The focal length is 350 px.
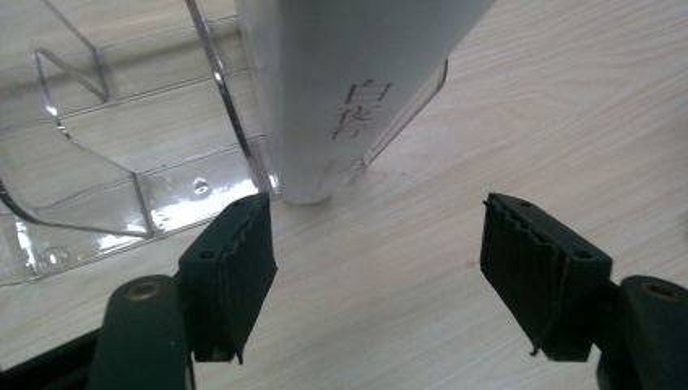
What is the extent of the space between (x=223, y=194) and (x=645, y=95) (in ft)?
1.214

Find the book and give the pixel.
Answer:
(341, 90)

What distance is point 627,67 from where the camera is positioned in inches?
12.34

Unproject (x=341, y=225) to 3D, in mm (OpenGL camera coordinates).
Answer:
(-2, -21, -255)

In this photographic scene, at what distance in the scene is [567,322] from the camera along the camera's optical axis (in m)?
0.071

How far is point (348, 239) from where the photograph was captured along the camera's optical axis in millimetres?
254

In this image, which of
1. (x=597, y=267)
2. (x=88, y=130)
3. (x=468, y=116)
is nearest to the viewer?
(x=597, y=267)

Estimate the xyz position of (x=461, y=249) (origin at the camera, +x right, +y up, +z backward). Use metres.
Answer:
(0.088, -0.041, -0.266)

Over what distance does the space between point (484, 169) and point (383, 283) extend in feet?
0.393

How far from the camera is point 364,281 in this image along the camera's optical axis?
25.2cm

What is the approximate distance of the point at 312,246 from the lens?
25.0cm

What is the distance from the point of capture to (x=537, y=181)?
28.4 centimetres

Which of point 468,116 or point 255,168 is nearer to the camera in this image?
point 255,168

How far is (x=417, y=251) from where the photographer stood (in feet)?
0.856

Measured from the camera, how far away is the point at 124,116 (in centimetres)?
24.2

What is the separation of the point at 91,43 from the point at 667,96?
475mm

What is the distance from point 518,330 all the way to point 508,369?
29 millimetres

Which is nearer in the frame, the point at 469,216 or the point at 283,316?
the point at 283,316
